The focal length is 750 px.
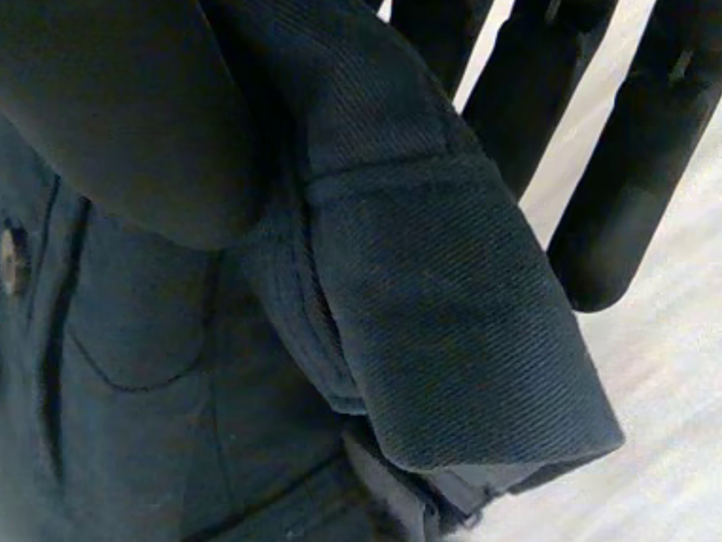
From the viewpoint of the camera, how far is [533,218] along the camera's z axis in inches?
21.64

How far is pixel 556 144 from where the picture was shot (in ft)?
1.82

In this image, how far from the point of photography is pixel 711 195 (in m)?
0.50

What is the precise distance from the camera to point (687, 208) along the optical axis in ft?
1.67

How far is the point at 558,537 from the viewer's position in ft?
1.61

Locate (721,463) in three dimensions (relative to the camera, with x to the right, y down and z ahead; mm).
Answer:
(227, 122, 465)

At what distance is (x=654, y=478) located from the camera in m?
0.48

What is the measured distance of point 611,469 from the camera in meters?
0.49

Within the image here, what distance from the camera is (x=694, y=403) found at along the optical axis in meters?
0.48

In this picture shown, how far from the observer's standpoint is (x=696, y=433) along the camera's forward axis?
0.47 meters
